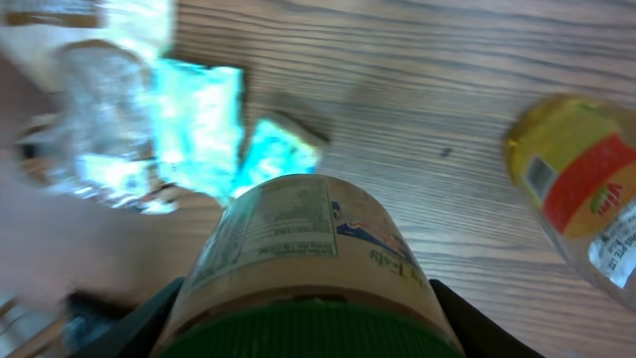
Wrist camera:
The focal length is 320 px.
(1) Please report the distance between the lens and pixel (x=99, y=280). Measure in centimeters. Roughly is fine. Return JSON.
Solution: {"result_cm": 41}
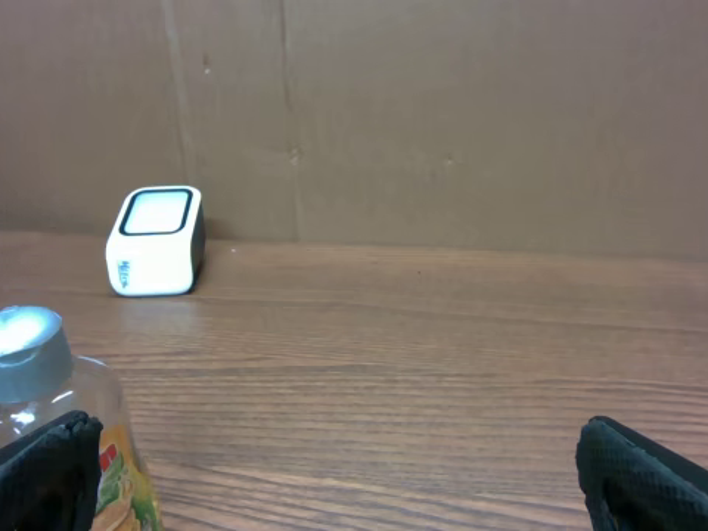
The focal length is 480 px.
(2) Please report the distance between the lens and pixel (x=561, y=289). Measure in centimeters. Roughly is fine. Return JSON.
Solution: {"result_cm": 52}
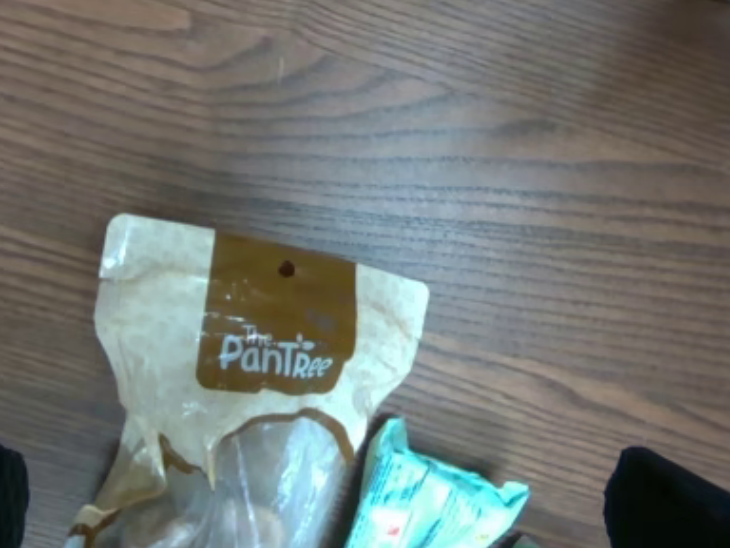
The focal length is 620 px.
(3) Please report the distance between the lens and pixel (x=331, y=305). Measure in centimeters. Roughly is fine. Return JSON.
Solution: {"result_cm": 27}
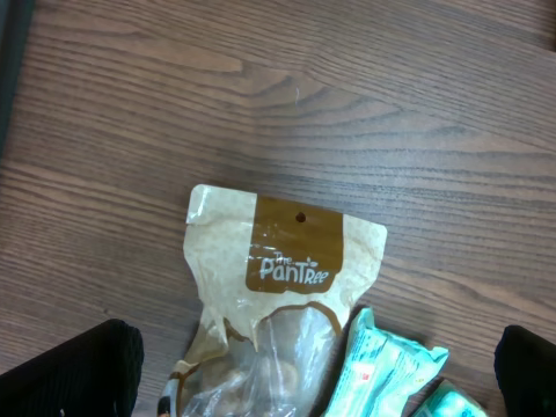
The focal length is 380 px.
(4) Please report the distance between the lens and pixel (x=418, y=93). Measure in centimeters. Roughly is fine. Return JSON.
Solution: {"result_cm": 30}
